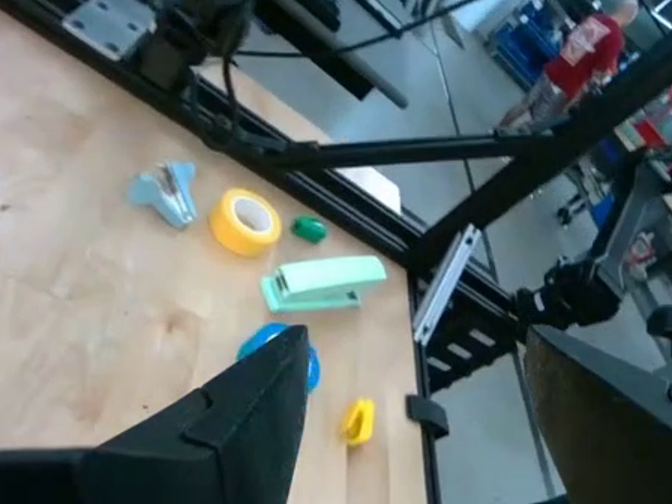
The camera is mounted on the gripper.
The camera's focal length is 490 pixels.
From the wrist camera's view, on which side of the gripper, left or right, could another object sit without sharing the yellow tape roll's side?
right
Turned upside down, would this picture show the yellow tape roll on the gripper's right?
yes
